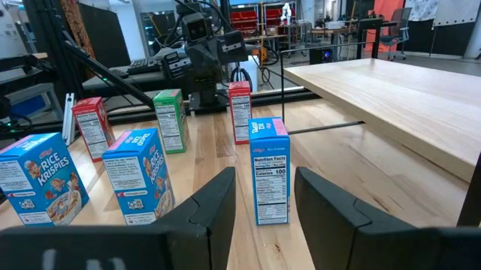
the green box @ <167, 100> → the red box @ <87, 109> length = 16.5 centimeters
